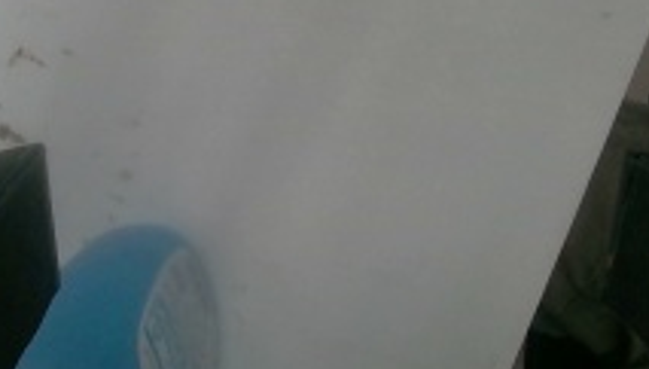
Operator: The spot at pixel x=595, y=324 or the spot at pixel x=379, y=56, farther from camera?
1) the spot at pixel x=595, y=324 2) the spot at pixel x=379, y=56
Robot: 1) the spot at pixel x=595, y=324
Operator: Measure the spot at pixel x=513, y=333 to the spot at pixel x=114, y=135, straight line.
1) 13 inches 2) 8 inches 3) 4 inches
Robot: 2) 8 inches
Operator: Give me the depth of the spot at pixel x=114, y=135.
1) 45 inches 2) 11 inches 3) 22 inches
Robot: 2) 11 inches
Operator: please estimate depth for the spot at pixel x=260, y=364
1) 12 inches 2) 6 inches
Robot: 1) 12 inches
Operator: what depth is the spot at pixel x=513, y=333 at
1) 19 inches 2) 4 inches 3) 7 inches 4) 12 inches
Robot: 4) 12 inches
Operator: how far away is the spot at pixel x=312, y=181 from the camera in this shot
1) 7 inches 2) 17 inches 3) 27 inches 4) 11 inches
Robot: 4) 11 inches
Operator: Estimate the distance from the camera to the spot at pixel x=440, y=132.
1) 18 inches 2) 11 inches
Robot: 2) 11 inches
